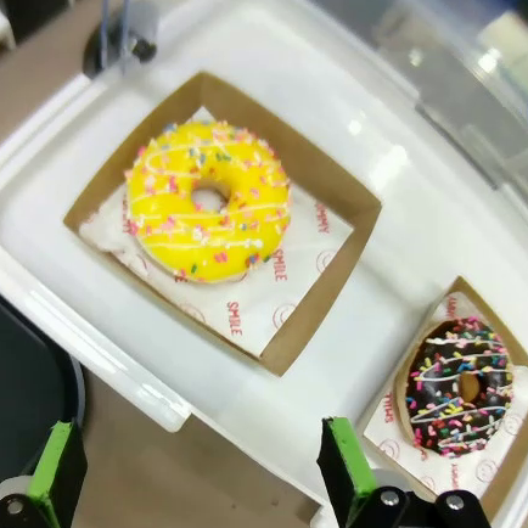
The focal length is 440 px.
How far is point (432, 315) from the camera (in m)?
0.27
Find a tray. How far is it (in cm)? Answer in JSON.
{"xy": [444, 226], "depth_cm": 31.3}
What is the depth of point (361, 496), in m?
0.10
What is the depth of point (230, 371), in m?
0.26
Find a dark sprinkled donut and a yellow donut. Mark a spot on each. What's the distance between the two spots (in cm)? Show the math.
Dark sprinkled donut: pixel (458, 386), depth ≈ 24.9 cm
Yellow donut: pixel (201, 245), depth ≈ 22.7 cm
Difference across the image ≈ 18.0 cm
Depth difference = 24.9 - 22.7 = 2.2 cm
Distance = √(difference across the image² + depth difference²) = √(18.0² + 2.2²) = 18.1 cm
